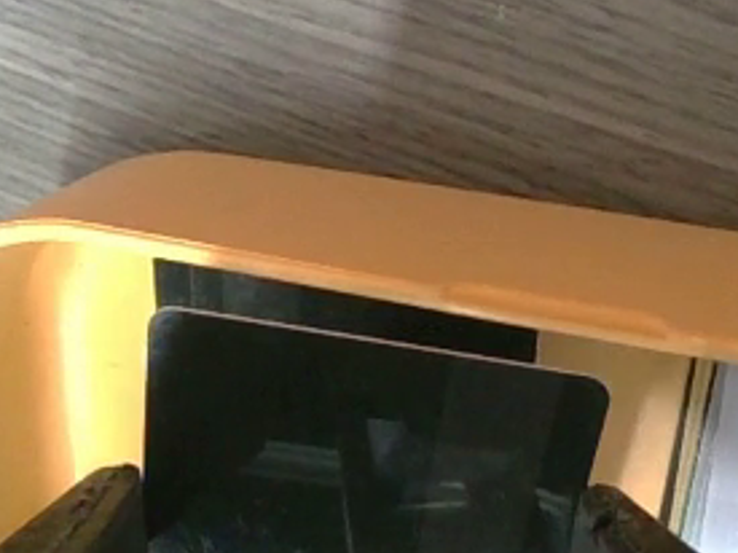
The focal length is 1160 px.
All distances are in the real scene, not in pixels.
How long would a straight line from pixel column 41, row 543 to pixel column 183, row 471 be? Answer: 2.8 cm
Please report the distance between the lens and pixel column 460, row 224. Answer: 14.4 cm
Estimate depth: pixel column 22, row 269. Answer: 17.3 cm
